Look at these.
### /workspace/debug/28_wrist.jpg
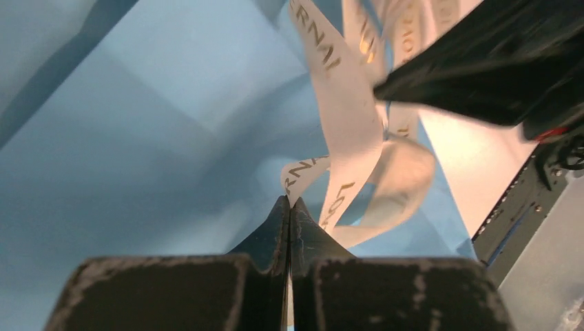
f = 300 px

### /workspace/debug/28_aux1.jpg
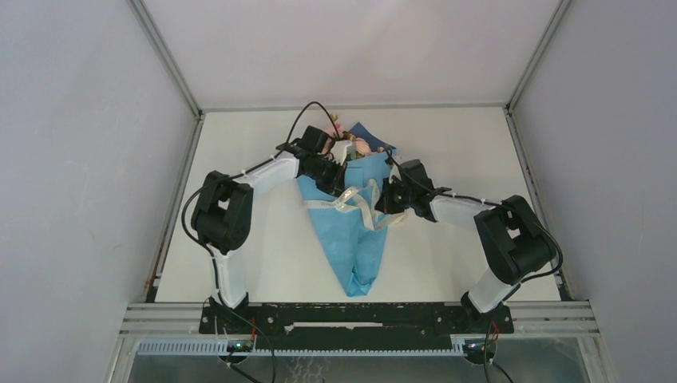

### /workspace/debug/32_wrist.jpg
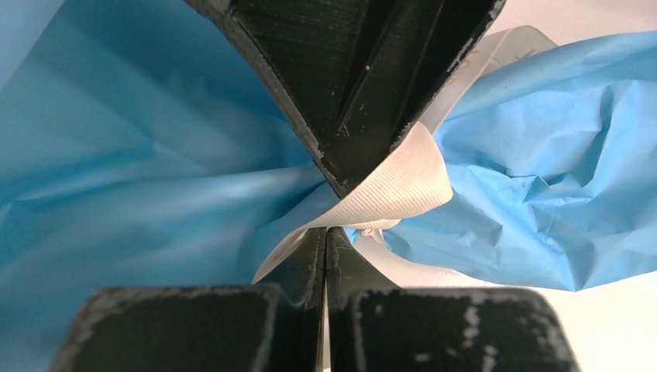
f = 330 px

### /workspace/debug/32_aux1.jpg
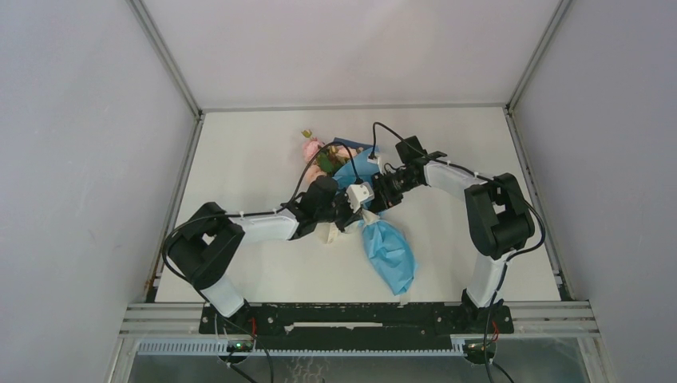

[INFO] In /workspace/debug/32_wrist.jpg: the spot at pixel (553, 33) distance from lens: 212 mm
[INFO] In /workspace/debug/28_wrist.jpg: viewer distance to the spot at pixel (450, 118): 280 mm
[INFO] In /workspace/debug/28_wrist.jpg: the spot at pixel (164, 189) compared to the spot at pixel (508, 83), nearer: the spot at pixel (508, 83)
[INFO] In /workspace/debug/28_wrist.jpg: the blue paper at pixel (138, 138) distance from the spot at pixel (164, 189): 34 mm
